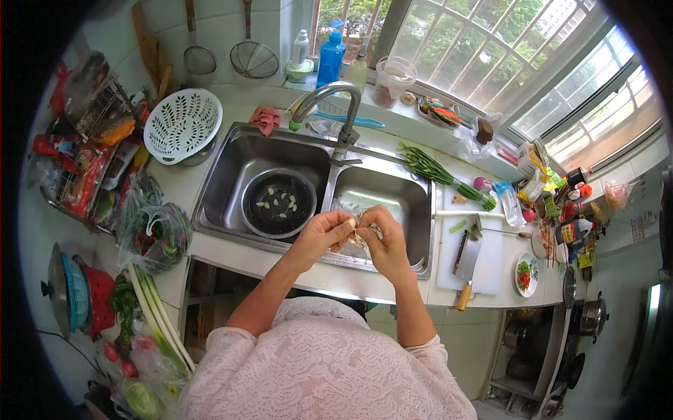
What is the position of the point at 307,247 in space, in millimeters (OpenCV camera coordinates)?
(-62, 41, 322)

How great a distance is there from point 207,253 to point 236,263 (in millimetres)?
103

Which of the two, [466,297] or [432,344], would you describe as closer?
[432,344]

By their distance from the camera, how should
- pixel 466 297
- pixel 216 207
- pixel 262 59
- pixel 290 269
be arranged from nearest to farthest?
pixel 290 269 < pixel 262 59 < pixel 466 297 < pixel 216 207

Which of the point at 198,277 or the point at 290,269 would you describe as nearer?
the point at 290,269

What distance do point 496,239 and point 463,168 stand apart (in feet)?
1.056

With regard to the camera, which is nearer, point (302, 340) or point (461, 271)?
point (302, 340)

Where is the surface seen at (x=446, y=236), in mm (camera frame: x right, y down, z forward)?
(332, 53, 678)

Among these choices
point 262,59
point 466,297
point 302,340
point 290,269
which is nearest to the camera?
point 302,340

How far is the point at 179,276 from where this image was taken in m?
0.490

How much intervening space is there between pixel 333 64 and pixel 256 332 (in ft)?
2.354

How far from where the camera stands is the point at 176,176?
0.563 metres

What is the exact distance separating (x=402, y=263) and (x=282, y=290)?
0.659 feet

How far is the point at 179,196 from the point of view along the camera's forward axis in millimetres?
557

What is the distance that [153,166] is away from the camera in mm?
543

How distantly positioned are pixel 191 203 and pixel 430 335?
2.448 ft

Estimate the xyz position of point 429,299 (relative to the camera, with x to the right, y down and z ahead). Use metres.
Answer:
(0.260, 0.252, 0.624)

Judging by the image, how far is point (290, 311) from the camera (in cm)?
44.0

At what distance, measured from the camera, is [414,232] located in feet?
2.540

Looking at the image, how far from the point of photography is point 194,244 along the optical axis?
0.537 m

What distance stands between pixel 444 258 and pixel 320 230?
1.615 ft

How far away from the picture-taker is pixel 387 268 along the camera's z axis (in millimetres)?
324

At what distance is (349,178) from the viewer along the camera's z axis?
31.30 inches
